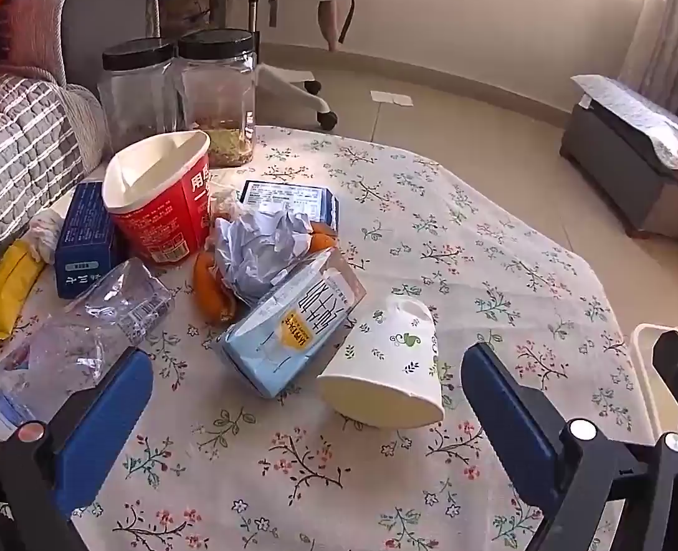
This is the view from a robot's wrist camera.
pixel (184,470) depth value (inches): 8.3
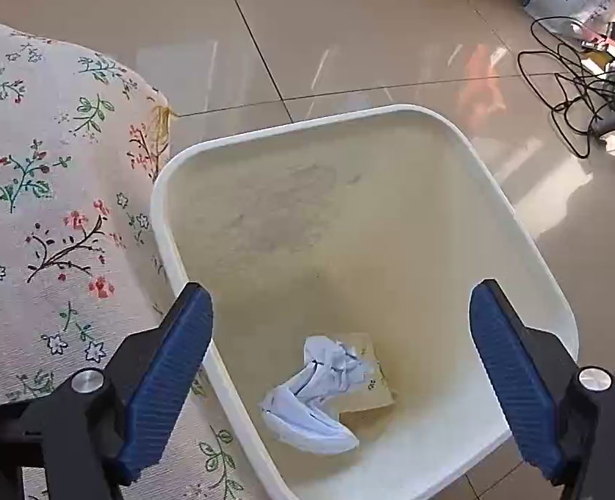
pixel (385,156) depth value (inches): 13.0
